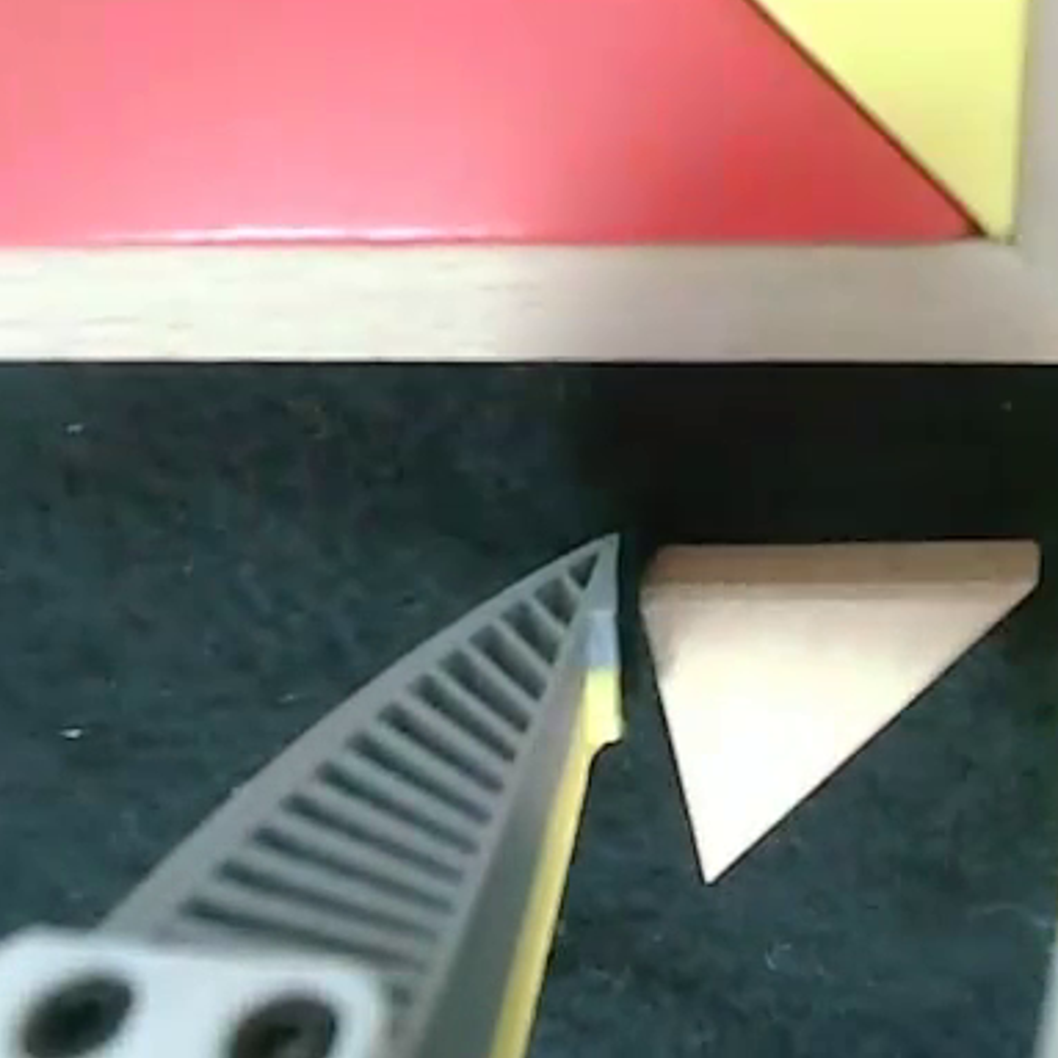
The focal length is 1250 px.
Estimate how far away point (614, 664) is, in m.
0.110
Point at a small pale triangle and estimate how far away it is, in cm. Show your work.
Position in the image: (808, 664)
Opposite edges: (721, 545), (883, 726)
Size in the image = √((883 − 721)² + (726 − 545)²) = 243 px
Real size ≈ 2.3 cm
Distance from the camera = focal length × real size ÷ size in the image = 1250 × 2.3 ÷ 243 = 11.8 cm
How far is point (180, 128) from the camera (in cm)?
10.4
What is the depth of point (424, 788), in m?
0.090
